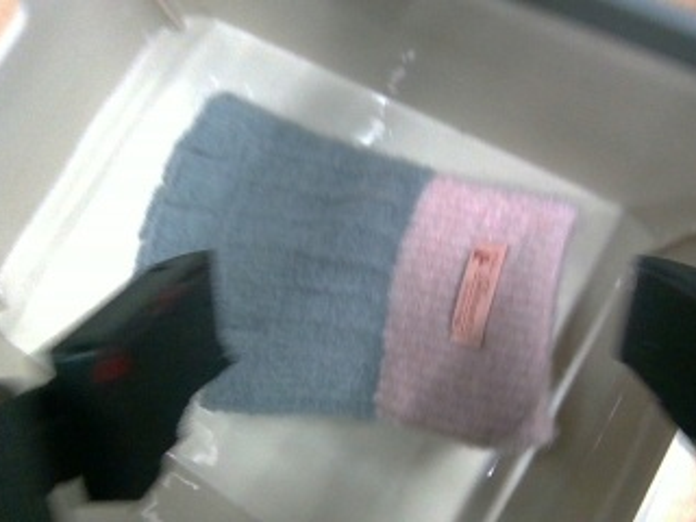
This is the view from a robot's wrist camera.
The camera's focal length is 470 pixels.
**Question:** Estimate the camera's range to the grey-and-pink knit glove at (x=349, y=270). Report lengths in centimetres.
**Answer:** It's 16.1 centimetres away.

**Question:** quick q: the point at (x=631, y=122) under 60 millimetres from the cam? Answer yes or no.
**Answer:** no

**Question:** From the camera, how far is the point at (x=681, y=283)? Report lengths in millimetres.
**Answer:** 77 millimetres.

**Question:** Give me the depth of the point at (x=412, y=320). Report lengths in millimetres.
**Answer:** Roughly 148 millimetres.

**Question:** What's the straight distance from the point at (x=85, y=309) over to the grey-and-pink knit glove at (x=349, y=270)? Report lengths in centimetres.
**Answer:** It comes to 12.5 centimetres.

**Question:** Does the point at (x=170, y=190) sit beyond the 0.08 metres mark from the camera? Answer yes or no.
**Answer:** yes

